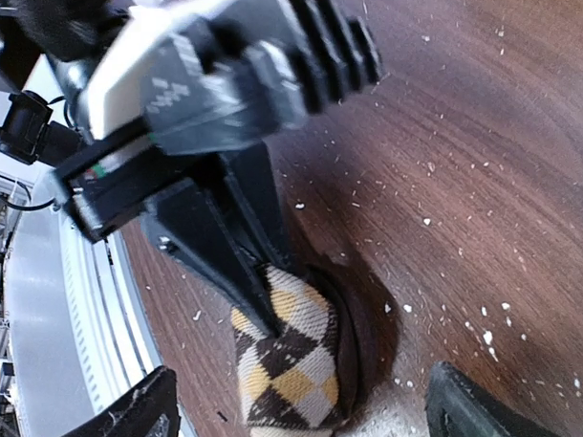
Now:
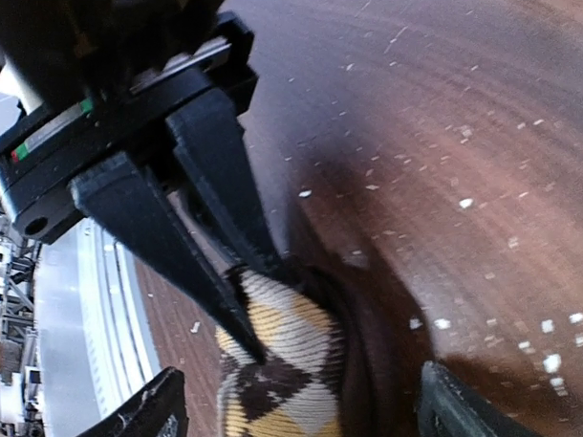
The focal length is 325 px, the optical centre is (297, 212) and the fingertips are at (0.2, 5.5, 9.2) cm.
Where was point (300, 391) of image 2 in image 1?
[310, 353]
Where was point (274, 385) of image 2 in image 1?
[290, 350]
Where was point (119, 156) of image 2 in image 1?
[186, 180]
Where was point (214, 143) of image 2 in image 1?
[253, 174]
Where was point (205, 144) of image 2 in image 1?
[247, 174]
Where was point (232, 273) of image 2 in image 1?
[259, 267]
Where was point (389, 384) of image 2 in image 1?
[371, 350]
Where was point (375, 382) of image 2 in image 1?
[361, 348]
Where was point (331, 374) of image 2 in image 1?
[330, 341]
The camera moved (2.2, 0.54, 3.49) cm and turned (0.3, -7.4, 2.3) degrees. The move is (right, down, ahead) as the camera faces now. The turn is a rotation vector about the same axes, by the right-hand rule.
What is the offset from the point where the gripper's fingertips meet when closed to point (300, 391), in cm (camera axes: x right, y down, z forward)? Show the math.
Match in image 1: (310, 353)
Lens distortion: significant, but it mostly cancels in the depth
With the camera's turn undone = (310, 353) rotated by (-0.3, 7.4, -2.3) degrees = (358, 356)
Disparity in x = 358 - 300 = 58 px
Pixels from centre = 358 - 297 = 61 px
Depth = (focal length * move right - pixels from centre * move ahead) / disparity = (325 * 2.2 - 61 * 3.49) / 58 = (715 - 212.89) / 58 = 502.11 / 58 = 8.7 cm
Right of the camera ≈ 0.1 cm
Down from the camera ≈ 5.3 cm
Offset = (right, down, depth) - fingertips = (0.1, 5.3, 8.7) - (0.2, 5.5, 9.2) = (-0.1, -0.2, -0.5) cm
Is that point where the fingertips would close? yes
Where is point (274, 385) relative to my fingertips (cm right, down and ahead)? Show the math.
Match in image 1: (290, 350)
Lens distortion: significant, but it mostly cancels in the depth
With the camera's turn undone = (290, 350) rotated by (-0.3, 7.4, -2.3) degrees = (338, 352)
Disparity in x = 338 - 274 = 64 px
Pixels from centre = 338 - 297 = 41 px
Depth = (focal length * move right - pixels from centre * move ahead) / disparity = (325 * 2.2 - 41 * 3.49) / 64 = (715 - 143.09) / 64 = 571.91 / 64 = 8.9 cm
Right of the camera ≈ -0.7 cm
Down from the camera ≈ 5.3 cm
Offset = (right, down, depth) - fingertips = (-0.7, 5.3, 8.9) - (0.2, 5.5, 9.2) = (-0.9, -0.2, -0.3) cm
Is that point where the fingertips would close? yes
